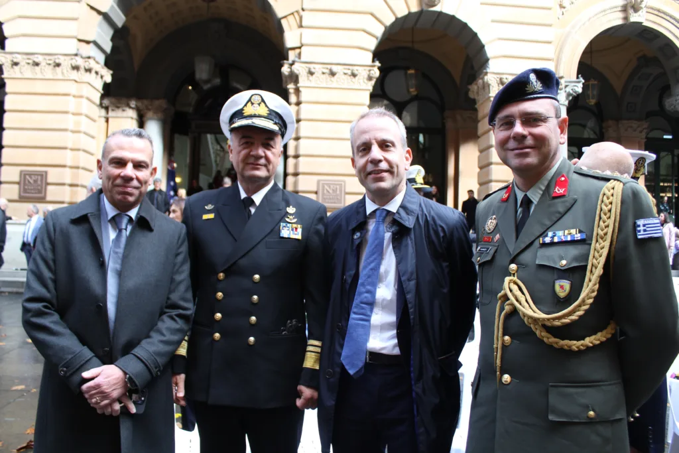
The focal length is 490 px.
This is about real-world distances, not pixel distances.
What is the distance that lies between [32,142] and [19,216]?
1.96 metres

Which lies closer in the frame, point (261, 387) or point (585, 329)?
point (585, 329)

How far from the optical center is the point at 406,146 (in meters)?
2.80

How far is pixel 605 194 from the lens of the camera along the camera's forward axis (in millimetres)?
2033

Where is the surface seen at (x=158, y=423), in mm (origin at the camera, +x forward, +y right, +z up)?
(2594, -961, -1044)

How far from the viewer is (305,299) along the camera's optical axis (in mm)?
2918

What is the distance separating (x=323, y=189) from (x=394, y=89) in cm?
721

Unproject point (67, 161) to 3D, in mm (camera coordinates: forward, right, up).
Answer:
(12758, -7078, 1694)

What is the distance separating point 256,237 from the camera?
2820 millimetres

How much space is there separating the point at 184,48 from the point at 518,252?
16947 millimetres

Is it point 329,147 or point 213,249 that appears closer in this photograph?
point 213,249

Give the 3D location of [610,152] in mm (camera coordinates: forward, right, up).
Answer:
(3424, 1895, 515)

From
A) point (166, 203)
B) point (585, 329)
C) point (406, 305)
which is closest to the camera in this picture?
point (585, 329)

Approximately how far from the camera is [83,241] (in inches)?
101

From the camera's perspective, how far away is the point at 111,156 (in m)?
2.63

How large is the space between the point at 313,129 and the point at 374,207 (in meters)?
10.5

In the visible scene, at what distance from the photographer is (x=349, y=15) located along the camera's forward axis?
13.0m

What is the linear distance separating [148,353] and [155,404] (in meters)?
0.32

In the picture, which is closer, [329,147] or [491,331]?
[491,331]

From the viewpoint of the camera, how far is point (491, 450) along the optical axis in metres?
2.14

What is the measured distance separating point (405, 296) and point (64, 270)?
5.82ft

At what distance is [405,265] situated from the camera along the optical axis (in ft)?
8.58

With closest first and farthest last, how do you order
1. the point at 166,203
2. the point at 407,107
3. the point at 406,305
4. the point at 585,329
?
the point at 585,329 → the point at 406,305 → the point at 166,203 → the point at 407,107
